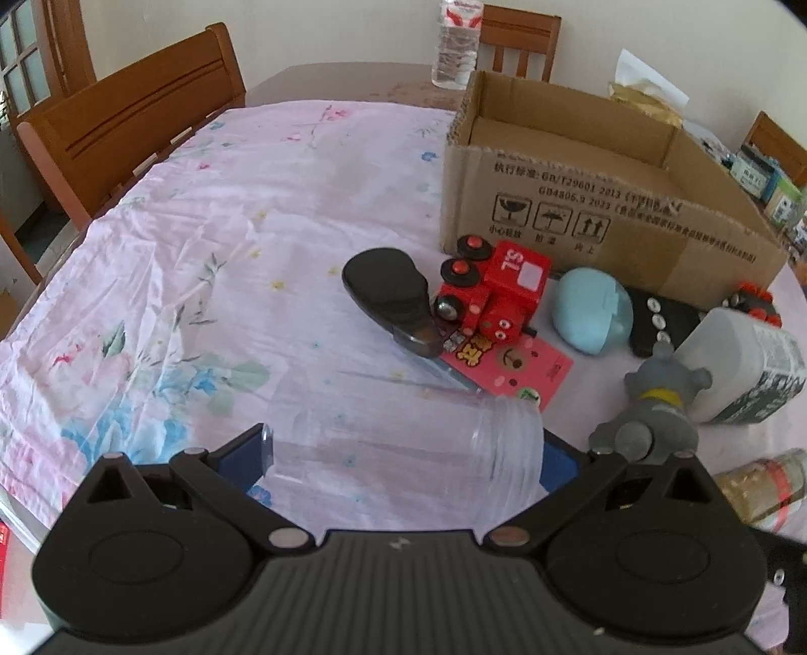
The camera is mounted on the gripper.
Prompt: Taking max over x of the image's centre point and the pink card seen at 525,369, which would be picked, the object or the centre?
Response: the object

Prompt: Would tapping the pink card seen at 525,369 from the right move it closer to the middle of the image?
Response: yes

